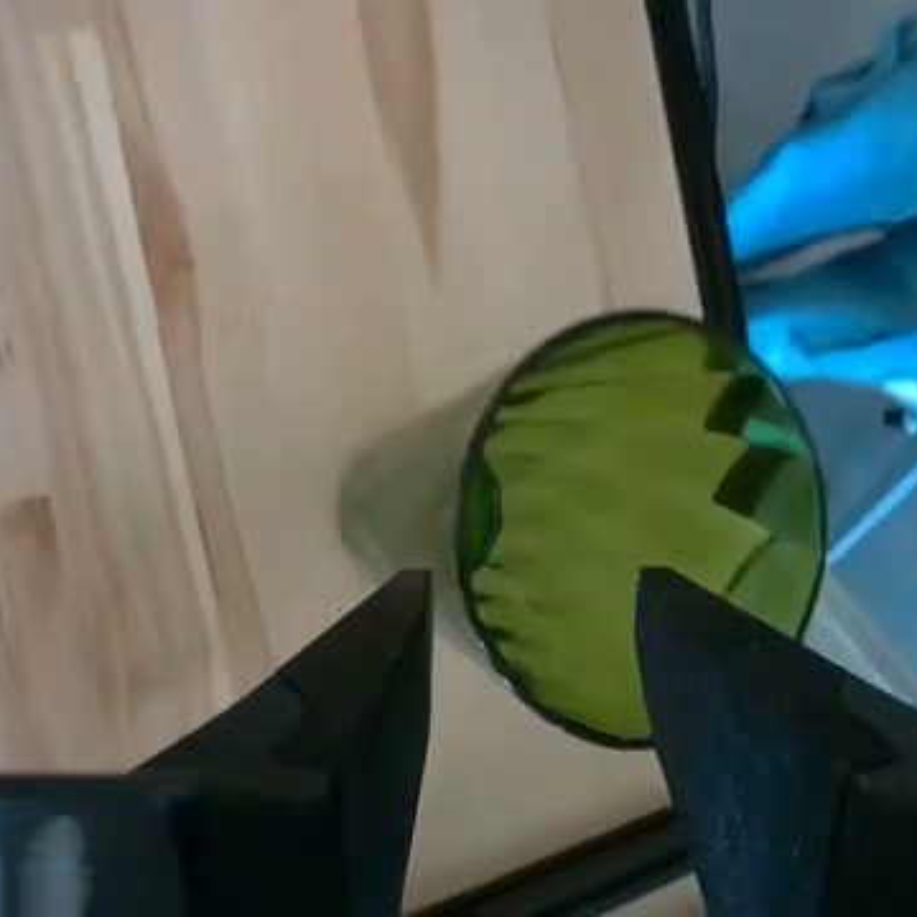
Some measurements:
Lateral offset direction of the cup at pixel (643, 520) relative to the TCP: left or right? Use a full sentence.
To reach the cup at pixel (643, 520), the hand has to go right.
What is the depth value of the cup at pixel (643, 520)? Give it in cm. Use a full sentence.
The depth of the cup at pixel (643, 520) is 18.9 centimeters.
